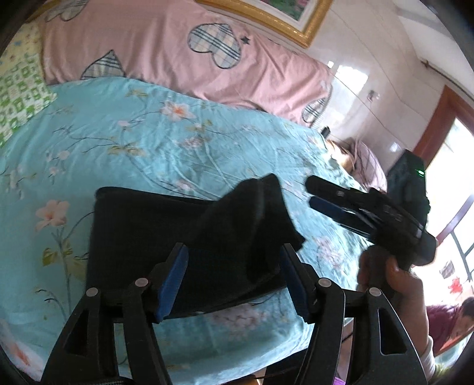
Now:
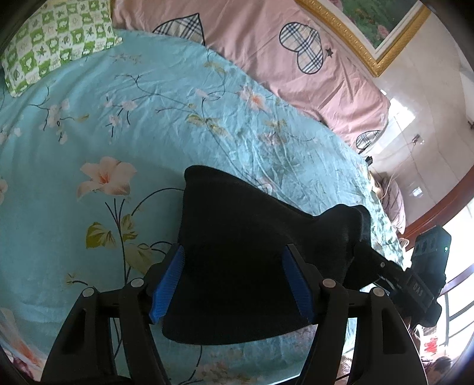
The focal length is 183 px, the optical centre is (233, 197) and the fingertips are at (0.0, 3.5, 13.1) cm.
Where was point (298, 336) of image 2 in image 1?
[231, 323]
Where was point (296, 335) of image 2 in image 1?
[227, 321]
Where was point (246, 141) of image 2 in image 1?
[164, 153]
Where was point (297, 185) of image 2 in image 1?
[219, 176]
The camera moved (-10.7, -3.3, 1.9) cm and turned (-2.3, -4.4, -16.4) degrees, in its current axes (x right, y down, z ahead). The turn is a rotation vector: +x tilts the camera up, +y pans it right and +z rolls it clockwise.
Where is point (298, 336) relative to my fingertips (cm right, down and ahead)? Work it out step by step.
In image 1: (231, 323)
Lens distortion: too large to triangulate
Depth by eye ≈ 16.1 cm
Right of the camera ≈ 7.7 cm
Down from the camera ≈ 16.5 cm
From the fingertips = (right, down, depth) - fingertips = (7.7, 16.5, 16.1) - (0.0, 3.5, 13.1) = (7.7, 13.0, 3.0) cm
Would closing now pinch that exact spot? no
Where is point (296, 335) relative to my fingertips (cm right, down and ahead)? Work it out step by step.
In image 1: (227, 321)
Lens distortion: too large to triangulate
Depth by eye ≈ 16.2 cm
Right of the camera ≈ 7.4 cm
Down from the camera ≈ 16.3 cm
From the fingertips = (right, down, depth) - fingertips = (7.4, 16.3, 16.2) - (0.0, 3.5, 13.1) = (7.4, 12.8, 3.1) cm
Would closing now pinch that exact spot? no
